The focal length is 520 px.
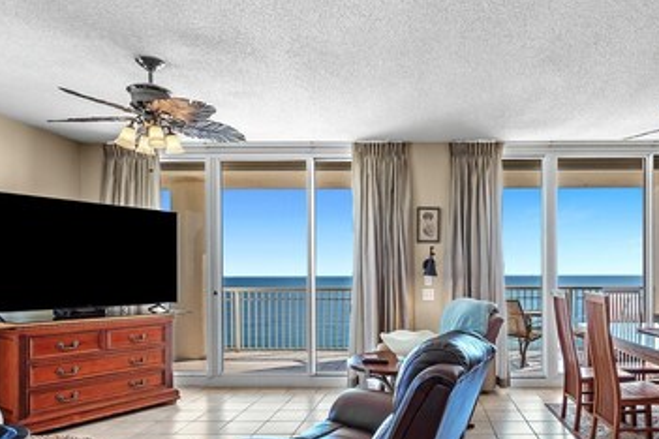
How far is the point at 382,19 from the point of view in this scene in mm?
2787

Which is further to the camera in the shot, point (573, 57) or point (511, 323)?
point (511, 323)

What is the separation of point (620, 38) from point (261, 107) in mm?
2796

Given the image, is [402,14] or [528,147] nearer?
[402,14]

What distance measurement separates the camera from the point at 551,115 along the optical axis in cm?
434

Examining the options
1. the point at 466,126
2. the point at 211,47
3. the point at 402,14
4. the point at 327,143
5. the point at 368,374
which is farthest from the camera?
the point at 327,143

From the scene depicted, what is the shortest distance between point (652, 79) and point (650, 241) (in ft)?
7.63

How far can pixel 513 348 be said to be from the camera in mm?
7047

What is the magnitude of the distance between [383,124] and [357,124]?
0.81 ft

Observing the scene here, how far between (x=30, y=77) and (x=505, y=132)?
3.89 m

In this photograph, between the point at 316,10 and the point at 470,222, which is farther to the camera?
the point at 470,222

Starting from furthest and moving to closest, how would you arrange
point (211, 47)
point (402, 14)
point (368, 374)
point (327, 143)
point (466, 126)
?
point (327, 143) → point (466, 126) → point (368, 374) → point (211, 47) → point (402, 14)

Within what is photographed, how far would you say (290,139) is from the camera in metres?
5.62

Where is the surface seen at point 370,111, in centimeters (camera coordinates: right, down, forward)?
(38, -92, 448)

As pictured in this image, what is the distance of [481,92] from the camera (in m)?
3.85

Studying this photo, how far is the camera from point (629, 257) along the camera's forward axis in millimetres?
5311

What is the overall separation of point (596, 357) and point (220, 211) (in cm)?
410

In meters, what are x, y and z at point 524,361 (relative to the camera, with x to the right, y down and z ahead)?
(2.39, 1.73, 5.98)

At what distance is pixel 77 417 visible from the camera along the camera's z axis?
15.1 feet

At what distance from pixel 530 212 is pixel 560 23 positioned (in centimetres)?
312

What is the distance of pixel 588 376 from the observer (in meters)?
3.79

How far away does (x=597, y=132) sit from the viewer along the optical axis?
4799 millimetres

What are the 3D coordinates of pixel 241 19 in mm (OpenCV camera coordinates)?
(-440, -1057, 2904)
